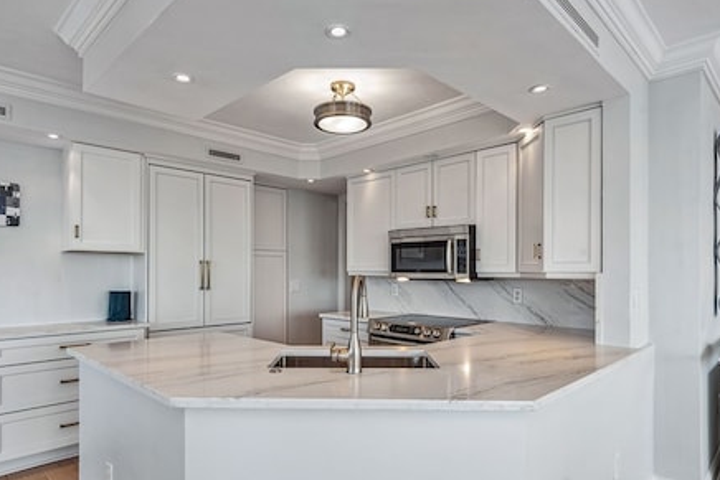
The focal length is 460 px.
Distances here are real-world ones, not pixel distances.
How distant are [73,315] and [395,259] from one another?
261cm

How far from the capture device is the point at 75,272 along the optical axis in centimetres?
352

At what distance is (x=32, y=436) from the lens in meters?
2.88

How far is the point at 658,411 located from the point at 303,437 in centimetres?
224

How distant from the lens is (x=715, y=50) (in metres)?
2.55

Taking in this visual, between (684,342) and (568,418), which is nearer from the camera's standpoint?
(568,418)

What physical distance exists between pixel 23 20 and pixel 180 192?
1.61 metres

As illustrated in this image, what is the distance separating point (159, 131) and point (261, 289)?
6.23ft

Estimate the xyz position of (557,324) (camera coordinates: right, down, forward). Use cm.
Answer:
(149, 65, 349)

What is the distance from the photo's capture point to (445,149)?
364 centimetres

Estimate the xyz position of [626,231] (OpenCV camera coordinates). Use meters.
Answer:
(1.43, -0.03, 2.53)

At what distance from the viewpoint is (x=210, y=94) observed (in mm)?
2389

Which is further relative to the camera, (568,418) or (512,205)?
(512,205)

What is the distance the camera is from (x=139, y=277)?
12.0 feet

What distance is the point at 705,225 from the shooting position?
2.62 metres

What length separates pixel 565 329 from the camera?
3354mm

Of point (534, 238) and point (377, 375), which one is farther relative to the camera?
point (534, 238)

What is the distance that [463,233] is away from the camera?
352 cm

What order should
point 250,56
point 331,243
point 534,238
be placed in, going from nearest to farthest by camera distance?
point 250,56 → point 534,238 → point 331,243

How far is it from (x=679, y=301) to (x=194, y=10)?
2.73m

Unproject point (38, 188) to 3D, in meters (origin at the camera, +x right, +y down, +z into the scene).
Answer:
(-2.38, -0.37, 3.40)

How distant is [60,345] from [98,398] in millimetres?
1361

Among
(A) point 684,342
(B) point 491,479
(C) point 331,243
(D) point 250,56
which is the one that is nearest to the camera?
(B) point 491,479
